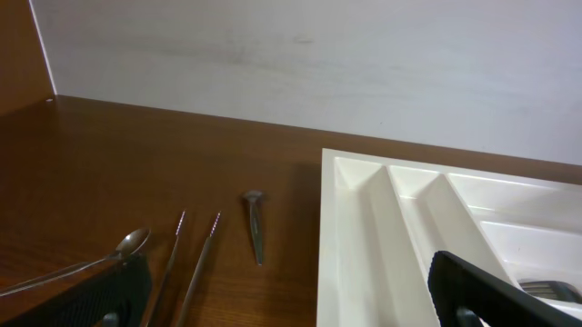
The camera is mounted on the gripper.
Left or right of the claw is the spoon near (132, 242)?
Answer:
left
How far should the end effector advance along its axis to be level with the spoon near (132, 242)? A rough figure will do.
Answer:
17 centimetres
